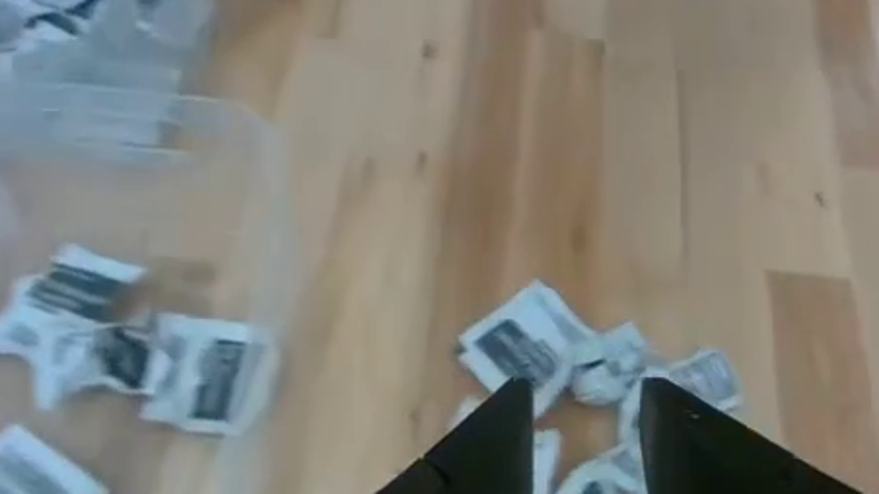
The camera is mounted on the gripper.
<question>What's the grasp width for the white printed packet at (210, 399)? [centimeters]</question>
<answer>4.0</answer>
